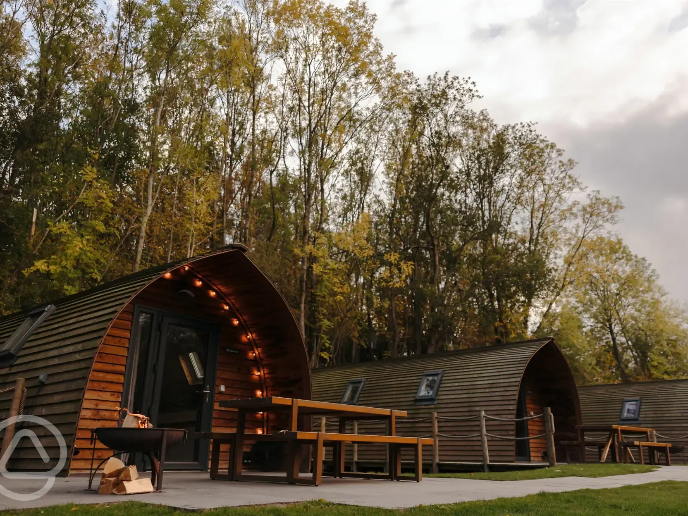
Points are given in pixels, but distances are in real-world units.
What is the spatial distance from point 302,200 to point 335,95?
651cm

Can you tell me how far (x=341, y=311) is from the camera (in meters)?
24.3

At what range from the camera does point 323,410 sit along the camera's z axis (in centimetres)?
681

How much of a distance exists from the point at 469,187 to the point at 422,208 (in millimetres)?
2695

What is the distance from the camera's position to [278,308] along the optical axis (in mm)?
9841

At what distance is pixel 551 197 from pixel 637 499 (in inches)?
920

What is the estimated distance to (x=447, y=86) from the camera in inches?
910

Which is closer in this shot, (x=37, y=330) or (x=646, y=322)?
(x=37, y=330)

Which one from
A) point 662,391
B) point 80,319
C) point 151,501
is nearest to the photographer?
point 151,501

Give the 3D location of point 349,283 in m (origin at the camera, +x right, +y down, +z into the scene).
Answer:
(0.25, 1.15, 24.51)

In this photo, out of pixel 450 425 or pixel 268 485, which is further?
pixel 450 425

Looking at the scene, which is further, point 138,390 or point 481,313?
point 481,313

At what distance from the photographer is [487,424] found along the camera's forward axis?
12.5 m

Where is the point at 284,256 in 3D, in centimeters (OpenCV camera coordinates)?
(-252, -4, 2353)

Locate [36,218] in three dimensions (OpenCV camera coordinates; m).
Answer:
(-10.10, -1.30, 18.18)

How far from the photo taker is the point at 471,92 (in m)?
23.1

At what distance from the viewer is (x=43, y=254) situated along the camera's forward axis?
18.1 meters

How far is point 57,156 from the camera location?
19.2 metres

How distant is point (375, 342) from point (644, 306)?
55.6 ft

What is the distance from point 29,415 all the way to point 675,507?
286 inches

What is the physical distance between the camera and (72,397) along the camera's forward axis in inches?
264

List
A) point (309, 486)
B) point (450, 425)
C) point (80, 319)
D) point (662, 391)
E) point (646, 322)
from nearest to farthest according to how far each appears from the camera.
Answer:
1. point (309, 486)
2. point (80, 319)
3. point (450, 425)
4. point (662, 391)
5. point (646, 322)

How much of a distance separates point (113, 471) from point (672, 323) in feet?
115
